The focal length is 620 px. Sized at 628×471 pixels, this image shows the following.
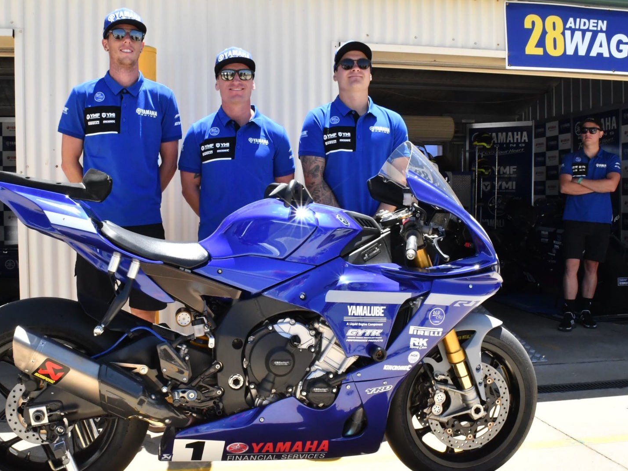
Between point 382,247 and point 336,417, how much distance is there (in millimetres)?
685

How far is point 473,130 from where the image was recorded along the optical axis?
36.4ft

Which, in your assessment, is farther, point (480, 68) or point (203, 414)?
point (480, 68)

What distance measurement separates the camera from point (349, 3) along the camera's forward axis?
4.68 metres

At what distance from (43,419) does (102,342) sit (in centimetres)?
34

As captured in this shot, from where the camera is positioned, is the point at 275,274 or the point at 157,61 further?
the point at 157,61

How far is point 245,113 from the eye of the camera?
10.9ft

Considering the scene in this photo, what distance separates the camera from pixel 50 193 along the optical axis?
7.28 ft

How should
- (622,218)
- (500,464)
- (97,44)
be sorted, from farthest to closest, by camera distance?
(622,218), (97,44), (500,464)

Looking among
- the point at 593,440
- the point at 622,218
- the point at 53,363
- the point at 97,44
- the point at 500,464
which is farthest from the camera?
the point at 622,218

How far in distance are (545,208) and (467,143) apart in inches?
144

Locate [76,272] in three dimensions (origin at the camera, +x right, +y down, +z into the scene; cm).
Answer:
(-115, 18, 293)

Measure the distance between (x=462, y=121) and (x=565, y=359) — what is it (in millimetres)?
7366

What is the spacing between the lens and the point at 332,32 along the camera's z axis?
467 centimetres

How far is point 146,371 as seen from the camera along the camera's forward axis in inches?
89.4

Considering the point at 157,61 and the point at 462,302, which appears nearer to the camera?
the point at 462,302

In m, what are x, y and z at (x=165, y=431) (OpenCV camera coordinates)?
(-0.57, 0.75, 2.32)

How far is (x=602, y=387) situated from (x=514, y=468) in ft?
5.38

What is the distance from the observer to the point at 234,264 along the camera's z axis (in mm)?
2288

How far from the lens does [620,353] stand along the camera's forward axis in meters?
5.14

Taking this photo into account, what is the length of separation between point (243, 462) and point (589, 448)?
1755 mm

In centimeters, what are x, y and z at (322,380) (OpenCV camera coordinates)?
(3, 55, 234)

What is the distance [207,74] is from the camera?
444 centimetres
